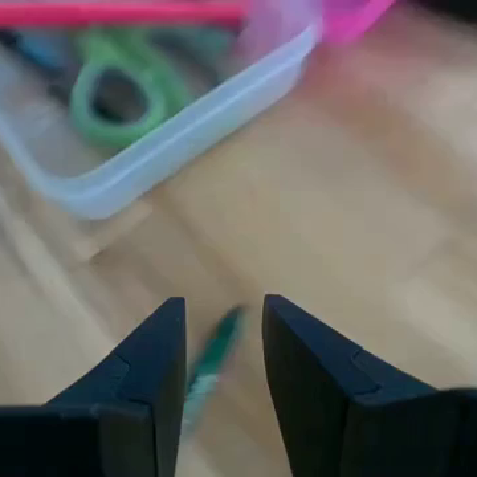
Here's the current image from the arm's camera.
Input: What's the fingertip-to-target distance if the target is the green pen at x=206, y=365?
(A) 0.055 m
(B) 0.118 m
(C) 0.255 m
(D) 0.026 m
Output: (A)
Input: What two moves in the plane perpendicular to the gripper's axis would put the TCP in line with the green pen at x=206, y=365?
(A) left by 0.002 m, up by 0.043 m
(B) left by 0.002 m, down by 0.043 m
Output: (B)
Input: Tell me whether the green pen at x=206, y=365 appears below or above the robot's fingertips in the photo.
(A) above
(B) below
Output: (B)
